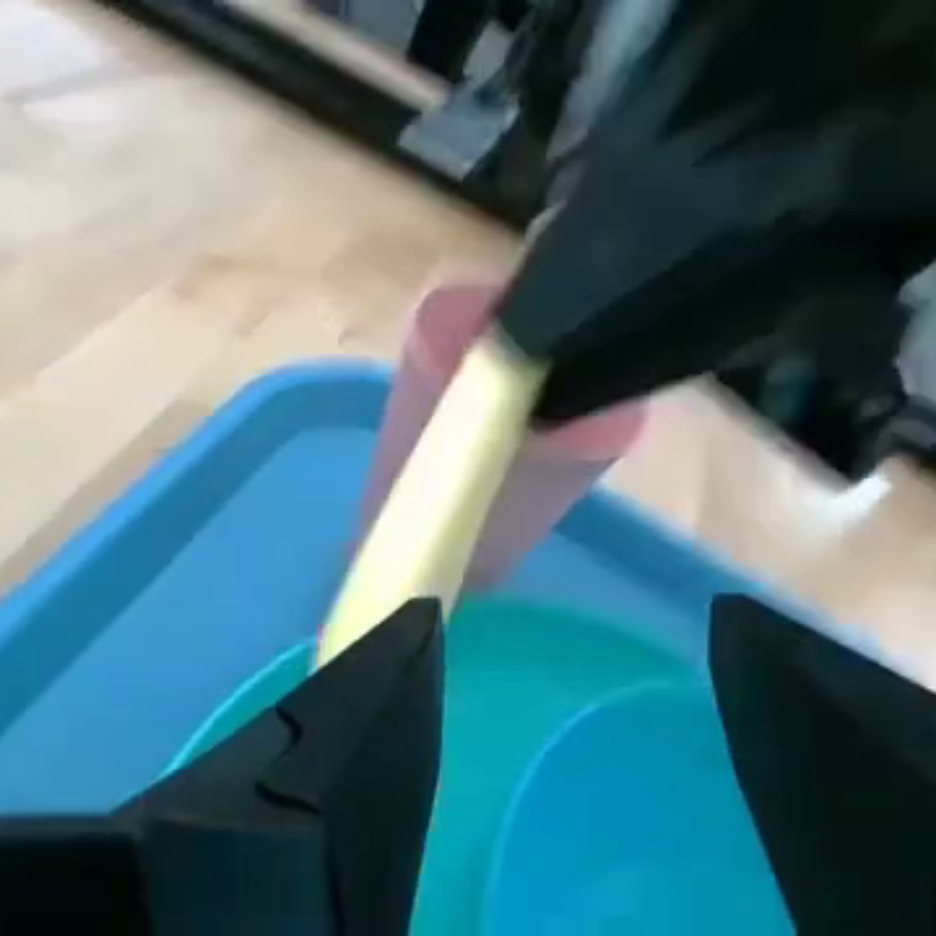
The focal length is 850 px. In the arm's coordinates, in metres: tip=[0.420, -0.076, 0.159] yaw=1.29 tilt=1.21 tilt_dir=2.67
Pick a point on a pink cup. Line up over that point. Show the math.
Pink cup: pixel (568, 456)
Where the gripper would land: below the picture
Error right in the picture ≈ 0.043 m
Error up in the picture ≈ 0.114 m
Picture right, in the arm's axes = (cos(yaw), sin(yaw)) = (cos(1.29), sin(1.29)) = (0.277, 0.961)
Picture up, in the arm's axes = (-sin(yaw), cos(yaw)) = (-0.961, 0.277)
Move = error right · picture right + error up · picture up = 0.043 · (0.277, 0.961) + 0.114 · (-0.961, 0.277) = (-0.098, 0.073) m
Goal = tip + move = (0.420, -0.076) + (-0.098, 0.073) = (0.322, -0.003) m
Distance to move = √((-0.098)² + 0.073²) = 0.122 m
Already lined up (within 0.02 m)? 0.122 ≥ 0.02, so no
